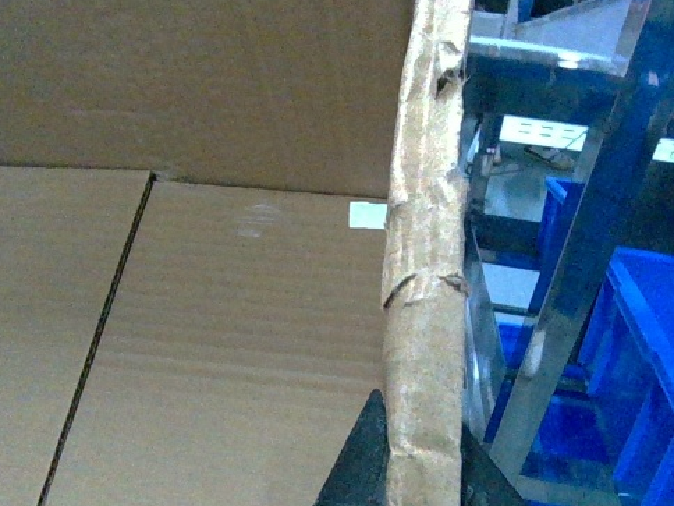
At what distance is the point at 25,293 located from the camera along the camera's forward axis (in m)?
0.296

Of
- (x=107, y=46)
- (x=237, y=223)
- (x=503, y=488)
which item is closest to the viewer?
(x=503, y=488)

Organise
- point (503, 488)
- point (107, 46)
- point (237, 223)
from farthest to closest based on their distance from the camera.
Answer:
1. point (237, 223)
2. point (107, 46)
3. point (503, 488)

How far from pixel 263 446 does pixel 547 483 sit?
0.437 m

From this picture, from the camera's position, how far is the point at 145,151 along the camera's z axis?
30.5cm

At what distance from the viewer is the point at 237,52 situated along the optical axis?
231 mm

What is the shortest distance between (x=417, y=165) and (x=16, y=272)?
28.6 centimetres

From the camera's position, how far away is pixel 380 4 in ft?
0.785

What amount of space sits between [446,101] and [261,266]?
21.5 cm

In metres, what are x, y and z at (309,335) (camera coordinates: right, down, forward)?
(-0.014, 0.041, 0.276)

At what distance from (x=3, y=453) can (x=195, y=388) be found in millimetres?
90

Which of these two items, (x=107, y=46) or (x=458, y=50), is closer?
(x=458, y=50)

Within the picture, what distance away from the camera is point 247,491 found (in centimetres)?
24.1

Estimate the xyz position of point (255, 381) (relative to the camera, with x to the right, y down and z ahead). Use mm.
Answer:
(-39, 62, 266)

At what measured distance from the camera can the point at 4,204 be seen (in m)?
0.325

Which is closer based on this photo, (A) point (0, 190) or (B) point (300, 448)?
(B) point (300, 448)

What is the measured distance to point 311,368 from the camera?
0.268 m

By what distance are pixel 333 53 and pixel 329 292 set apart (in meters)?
0.115

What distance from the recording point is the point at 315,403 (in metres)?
0.259

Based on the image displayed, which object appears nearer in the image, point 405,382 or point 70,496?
point 405,382

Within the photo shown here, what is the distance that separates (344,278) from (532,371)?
0.875ft

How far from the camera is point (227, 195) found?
317 millimetres

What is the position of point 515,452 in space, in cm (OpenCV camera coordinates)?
(17.9, 20.0, 54.1)
